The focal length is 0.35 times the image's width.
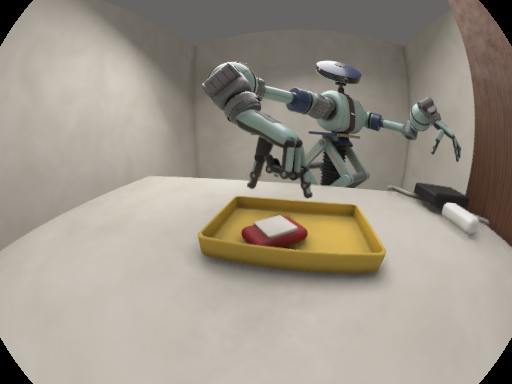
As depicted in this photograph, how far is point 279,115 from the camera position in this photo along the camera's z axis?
2013 mm

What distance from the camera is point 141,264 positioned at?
0.883 ft

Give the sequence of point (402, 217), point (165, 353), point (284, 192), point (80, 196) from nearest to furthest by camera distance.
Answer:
point (165, 353) < point (402, 217) < point (284, 192) < point (80, 196)

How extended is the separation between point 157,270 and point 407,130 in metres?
1.176

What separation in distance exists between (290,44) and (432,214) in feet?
7.554

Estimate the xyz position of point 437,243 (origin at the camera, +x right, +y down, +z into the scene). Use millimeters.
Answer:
(464, 132, 268)

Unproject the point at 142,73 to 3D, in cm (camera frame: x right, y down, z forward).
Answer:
(-115.4, -120.5, 125.8)

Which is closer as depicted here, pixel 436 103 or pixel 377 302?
pixel 377 302

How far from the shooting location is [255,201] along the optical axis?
482 mm

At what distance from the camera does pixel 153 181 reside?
0.835 m

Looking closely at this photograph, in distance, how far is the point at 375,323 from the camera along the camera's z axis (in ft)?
0.497

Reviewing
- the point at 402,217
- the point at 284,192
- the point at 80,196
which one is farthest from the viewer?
the point at 80,196

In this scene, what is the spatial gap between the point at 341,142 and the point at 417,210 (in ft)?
1.693

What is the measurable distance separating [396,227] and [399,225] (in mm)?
21

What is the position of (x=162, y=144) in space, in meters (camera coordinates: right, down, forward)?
(-1.072, -0.545, 1.793)

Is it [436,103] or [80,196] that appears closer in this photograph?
[80,196]

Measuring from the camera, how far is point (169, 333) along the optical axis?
153 mm

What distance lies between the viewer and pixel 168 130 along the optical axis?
1.853 meters

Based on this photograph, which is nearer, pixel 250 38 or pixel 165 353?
pixel 165 353

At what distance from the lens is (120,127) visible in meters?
1.195

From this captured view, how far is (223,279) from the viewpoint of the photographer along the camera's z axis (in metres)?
0.258

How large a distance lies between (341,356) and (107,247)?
479mm

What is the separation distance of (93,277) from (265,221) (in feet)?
1.214
